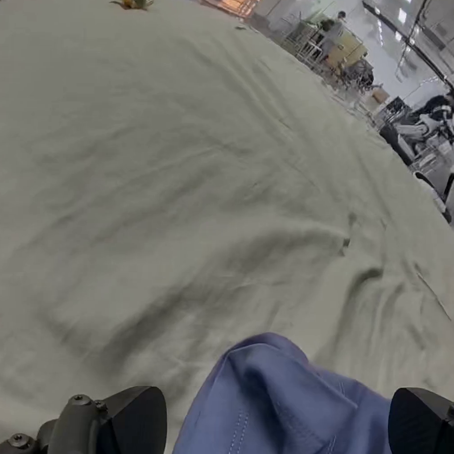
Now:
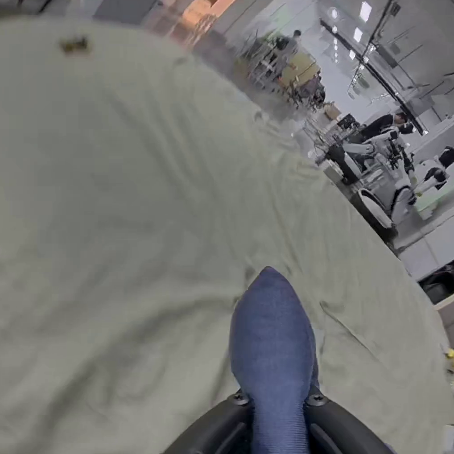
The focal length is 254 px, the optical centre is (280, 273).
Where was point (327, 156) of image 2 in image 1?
[381, 136]
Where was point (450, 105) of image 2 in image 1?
out of view
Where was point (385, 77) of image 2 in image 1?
[433, 59]
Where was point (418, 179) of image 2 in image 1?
out of view
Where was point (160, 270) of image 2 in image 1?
[265, 195]
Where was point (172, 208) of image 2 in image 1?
[268, 140]
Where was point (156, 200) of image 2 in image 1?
[250, 129]
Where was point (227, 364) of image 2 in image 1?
[344, 311]
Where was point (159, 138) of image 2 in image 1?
[241, 79]
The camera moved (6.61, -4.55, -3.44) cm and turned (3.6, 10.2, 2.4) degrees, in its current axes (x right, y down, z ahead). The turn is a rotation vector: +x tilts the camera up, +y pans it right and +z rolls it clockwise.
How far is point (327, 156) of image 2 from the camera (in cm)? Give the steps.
In image 1: (381, 136)
Lens distortion: too large to triangulate
Depth ≈ 365.8 cm
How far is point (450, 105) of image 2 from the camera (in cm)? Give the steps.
In image 1: out of view, so can't triangulate
Depth ≈ 490.0 cm
